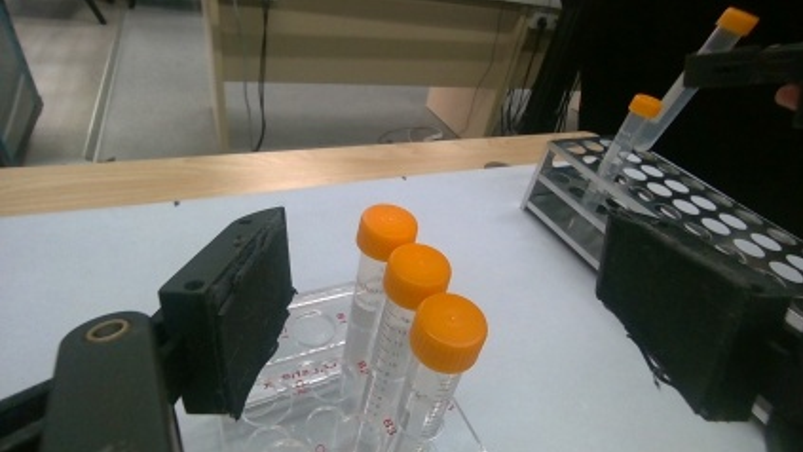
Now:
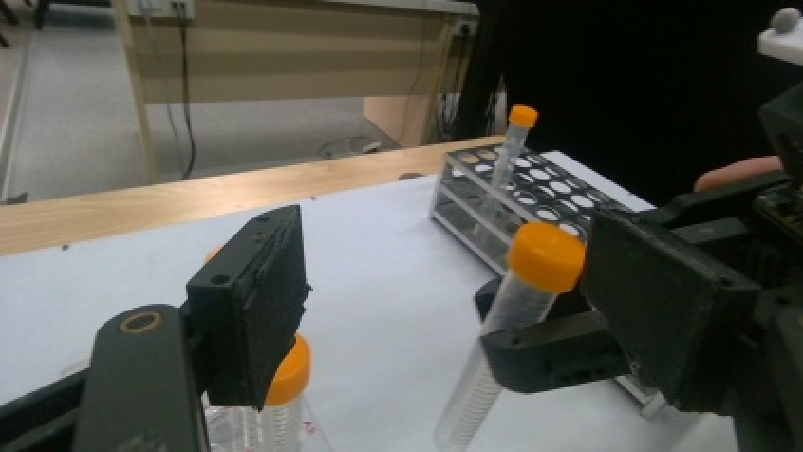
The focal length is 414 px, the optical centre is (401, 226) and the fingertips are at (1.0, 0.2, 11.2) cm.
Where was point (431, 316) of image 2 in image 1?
[530, 307]
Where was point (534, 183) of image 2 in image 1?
[647, 179]
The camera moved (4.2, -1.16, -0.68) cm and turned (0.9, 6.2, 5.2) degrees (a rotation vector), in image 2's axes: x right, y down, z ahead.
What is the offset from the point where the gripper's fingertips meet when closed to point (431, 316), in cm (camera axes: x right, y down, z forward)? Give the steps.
Same point in image 1: (530, 307)
Lens distortion: small
Without the rotation = (530, 307) rotated by (-0.9, -6.2, -5.2) degrees = (489, 302)
Shift in x = 489 - 431 = 58 px
Pixels from centre = 489 - 401 = 88 px
Depth = (focal length × move right - pixels from centre × move ahead) / shift = (414 × 4.2 - 88 × (-0.68)) / 58 = (1738.8 - (-59.84)) / 58 = 1798.64 / 58 = 31.0 cm
Right of the camera = (x - centre x) × depth / focal length = (431 - 401) × 31.0 / 414 = 2.2 cm
Down from the camera = (y - centre y) × depth / focal length = (316 - 226) × 31.0 / 414 = 6.7 cm
Offset = (right, down, depth) - fingertips = (2.2, 6.7, 31.0) - (1.0, 0.2, 11.2) = (1.2, 6.5, 19.8) cm
If I closed now, would that point be between the fingertips? no
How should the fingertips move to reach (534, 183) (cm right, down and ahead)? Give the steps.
Same point in image 1: (647, 179)
Lens distortion: small
Without the rotation = (647, 179) rotated by (-0.9, -6.2, -5.2) degrees = (585, 169)
Shift in x = 585 - 534 = 51 px
Pixels from centre = 585 - 401 = 184 px
Depth = (focal length × move right - pixels from centre × move ahead) / shift = (414 × 4.2 - 184 × (-0.68)) / 51 = (1738.8 - (-125.12)) / 51 = 1863.92 / 51 = 36.5 cm
Right of the camera = (x - centre x) × depth / focal length = (534 - 401) × 36.5 / 414 = 11.7 cm
Down from the camera = (y - centre y) × depth / focal length = (183 - 226) × 36.5 / 414 = -3.8 cm
Offset = (right, down, depth) - fingertips = (11.7, -3.8, 36.5) - (1.0, 0.2, 11.2) = (10.7, -4.0, 25.3) cm
If I closed now, would that point be between the fingertips? no
